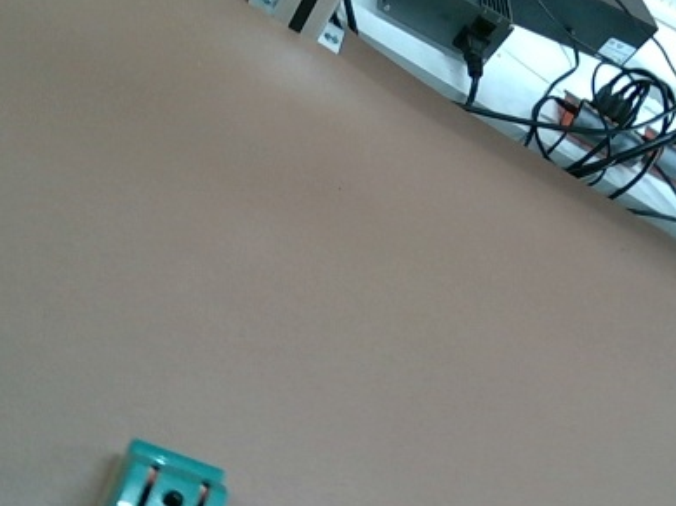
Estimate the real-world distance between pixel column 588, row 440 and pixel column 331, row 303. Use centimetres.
About 20.4 centimetres apart.

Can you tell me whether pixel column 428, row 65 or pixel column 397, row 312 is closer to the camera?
Pixel column 397, row 312, it seems.

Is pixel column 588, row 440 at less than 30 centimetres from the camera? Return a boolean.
False

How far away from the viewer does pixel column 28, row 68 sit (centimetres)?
It's about 40.4 centimetres away.

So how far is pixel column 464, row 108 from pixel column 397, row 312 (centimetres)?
I'd say 24.6 centimetres.

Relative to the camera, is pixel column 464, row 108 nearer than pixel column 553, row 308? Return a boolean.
False

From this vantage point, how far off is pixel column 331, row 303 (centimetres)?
40.9 centimetres from the camera.

